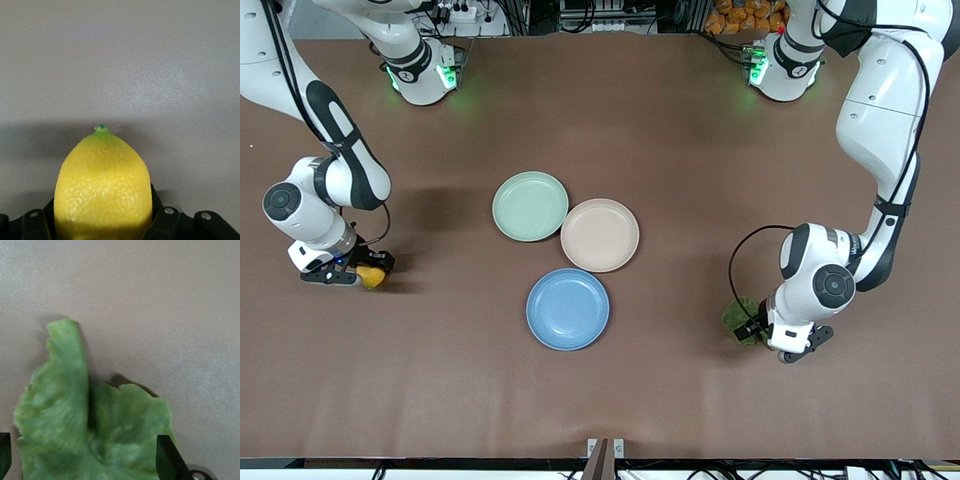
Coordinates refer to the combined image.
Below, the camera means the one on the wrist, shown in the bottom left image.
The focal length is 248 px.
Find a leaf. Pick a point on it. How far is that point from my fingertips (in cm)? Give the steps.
Where the fingertips would meet: pixel (84, 446), depth ~ 16.4 cm
Leaf: pixel (91, 440), depth ~ 15.6 cm
Forward = object depth - fingertip depth = 15.6 - 16.4 = -0.8 cm
Right of the fingertips ~ 0.5 cm
Down from the fingertips ~ -0.7 cm
Straight-line distance = sqrt(forward**2 + right**2 + down**2) = sqrt((-0.8)**2 + 0.5**2 + (-0.7)**2) = 1.2 cm
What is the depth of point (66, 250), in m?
0.144
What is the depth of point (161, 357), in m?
0.156
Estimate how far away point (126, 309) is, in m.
0.151
